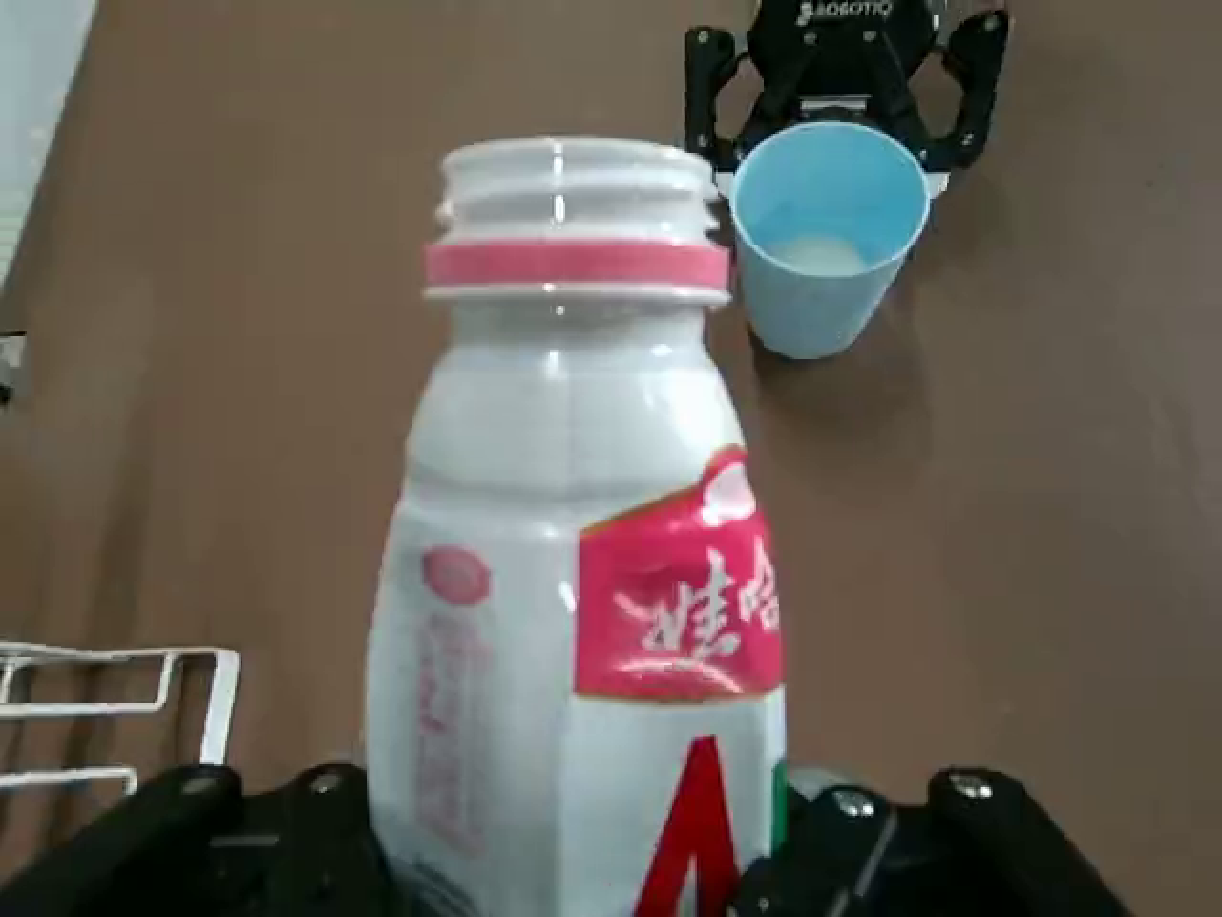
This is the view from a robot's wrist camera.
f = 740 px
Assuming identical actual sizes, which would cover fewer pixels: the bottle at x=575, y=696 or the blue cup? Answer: the blue cup
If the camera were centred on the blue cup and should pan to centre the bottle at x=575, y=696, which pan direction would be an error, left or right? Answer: right
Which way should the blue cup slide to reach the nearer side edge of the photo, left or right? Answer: right
